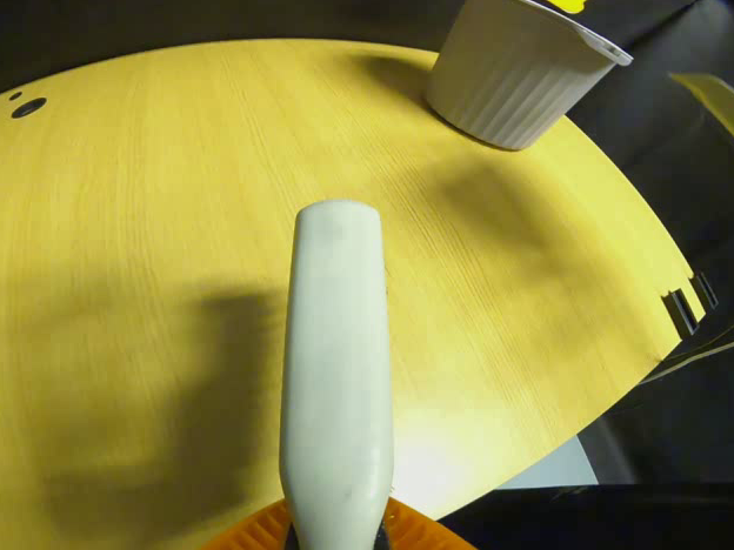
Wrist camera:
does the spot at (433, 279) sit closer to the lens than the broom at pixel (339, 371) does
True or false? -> false
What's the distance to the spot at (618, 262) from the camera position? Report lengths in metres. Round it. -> 0.42 metres
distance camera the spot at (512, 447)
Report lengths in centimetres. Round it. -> 25 centimetres
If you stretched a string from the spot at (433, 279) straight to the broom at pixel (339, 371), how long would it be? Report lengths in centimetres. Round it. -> 21 centimetres
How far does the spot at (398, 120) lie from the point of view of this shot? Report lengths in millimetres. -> 428 millimetres
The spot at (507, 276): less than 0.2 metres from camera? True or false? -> false
